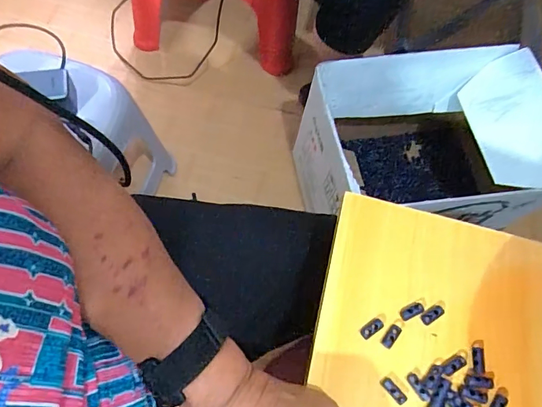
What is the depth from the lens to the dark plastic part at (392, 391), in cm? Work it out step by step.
Edges: (383, 379), (404, 402)
Physical size across the view ≈ 2.4 cm
Apparent size = sqrt((404 - 383)^2 + (402 - 379)^2) = 31 px
Focal length ≈ 430 px
Depth = focal length * physical size / apparent size = 430 * 2.4 / 31 = 33.3 cm
